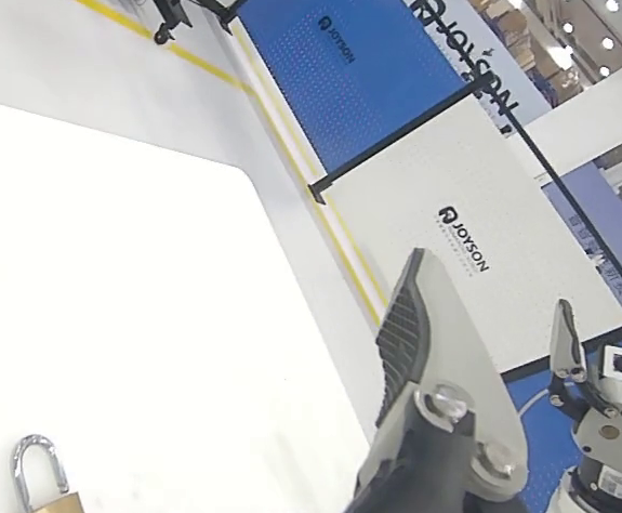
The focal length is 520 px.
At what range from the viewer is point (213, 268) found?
602mm

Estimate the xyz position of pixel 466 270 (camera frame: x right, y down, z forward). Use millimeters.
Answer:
(817, 69, 3125)

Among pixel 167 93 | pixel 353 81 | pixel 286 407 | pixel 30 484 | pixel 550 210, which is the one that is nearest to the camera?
pixel 30 484

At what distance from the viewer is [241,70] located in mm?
3525

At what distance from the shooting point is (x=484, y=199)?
308.3cm

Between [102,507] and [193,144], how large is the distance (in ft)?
7.171

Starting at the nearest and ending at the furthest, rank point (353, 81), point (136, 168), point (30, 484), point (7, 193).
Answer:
point (30, 484), point (7, 193), point (136, 168), point (353, 81)

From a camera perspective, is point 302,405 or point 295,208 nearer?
point 302,405

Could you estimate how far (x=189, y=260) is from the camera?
56.8cm

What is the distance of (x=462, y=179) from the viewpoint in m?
3.132

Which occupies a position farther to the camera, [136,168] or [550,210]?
[550,210]

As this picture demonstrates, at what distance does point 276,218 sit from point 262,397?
2261 mm

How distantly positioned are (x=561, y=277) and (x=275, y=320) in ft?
8.481

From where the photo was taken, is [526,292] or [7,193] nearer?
[7,193]

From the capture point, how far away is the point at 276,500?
20.27 inches

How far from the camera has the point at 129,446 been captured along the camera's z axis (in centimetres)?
37.4

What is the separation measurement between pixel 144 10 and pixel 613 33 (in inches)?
247.40

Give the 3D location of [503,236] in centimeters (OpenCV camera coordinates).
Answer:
(97.8, -11.0, 304.9)

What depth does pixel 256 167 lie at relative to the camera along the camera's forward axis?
9.571ft

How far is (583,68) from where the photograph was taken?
280.35 inches

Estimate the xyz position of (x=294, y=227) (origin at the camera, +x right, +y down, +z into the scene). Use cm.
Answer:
(-8.9, -15.9, 294.9)

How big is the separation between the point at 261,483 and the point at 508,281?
2739mm

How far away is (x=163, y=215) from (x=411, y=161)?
2.822 meters
